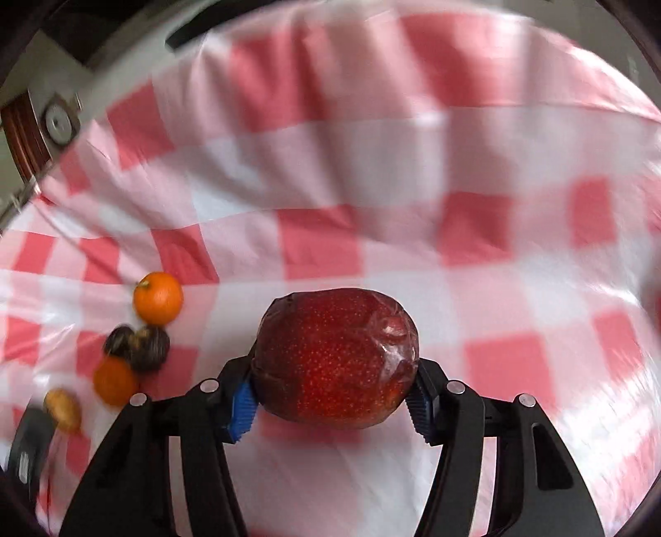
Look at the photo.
Distance of the checked tablecloth at <413, 165> from camera < 8 cm? Reply YES or NO. -> NO
how far is the red apple at <336, 358> from the checked tablecloth at <413, 165> in real life -> 11.5 cm
The spot at pixel <170, 140> or the red apple at <336, 358>: which one is nearer the camera? -> the red apple at <336, 358>
Order the spot at pixel <199, 208> and the spot at pixel <515, 400> by distance to the camera: which is closest? -> the spot at pixel <515, 400>
How far is the spot at pixel <443, 69> from where the picture was taken? -> 8.7 cm
Please report the distance between the lens and the spot at pixel <368, 239>. -> 17.9 cm
Which is nearer to us in this shot, the spot at pixel <445, 191> or the spot at pixel <436, 139>? -> the spot at pixel <436, 139>
Tell me how far it is between the spot at pixel <170, 140> and the spot at pixel <436, 139>. -> 16.4 cm
